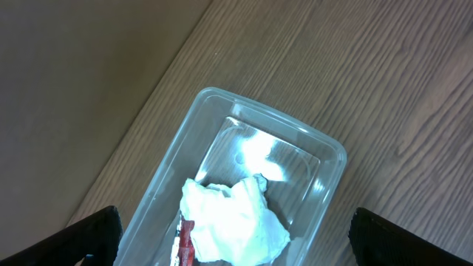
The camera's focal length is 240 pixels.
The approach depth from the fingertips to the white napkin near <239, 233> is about 159 mm.
